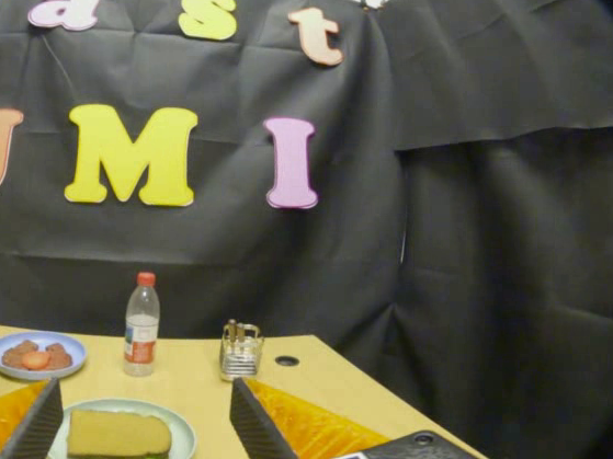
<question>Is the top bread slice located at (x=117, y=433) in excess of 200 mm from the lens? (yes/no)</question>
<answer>Yes</answer>
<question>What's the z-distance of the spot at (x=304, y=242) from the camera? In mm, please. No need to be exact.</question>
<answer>Roughly 1114 mm</answer>
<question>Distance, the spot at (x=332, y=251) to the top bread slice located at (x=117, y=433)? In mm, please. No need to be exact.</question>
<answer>Roughly 917 mm</answer>
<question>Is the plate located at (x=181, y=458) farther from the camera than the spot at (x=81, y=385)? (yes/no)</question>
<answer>No</answer>
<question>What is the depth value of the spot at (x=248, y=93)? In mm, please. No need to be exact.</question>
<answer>Roughly 1005 mm</answer>
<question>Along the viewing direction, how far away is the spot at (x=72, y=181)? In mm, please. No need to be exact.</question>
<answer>Roughly 774 mm</answer>
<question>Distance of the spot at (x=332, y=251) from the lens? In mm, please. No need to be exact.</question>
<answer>Roughly 1155 mm</answer>
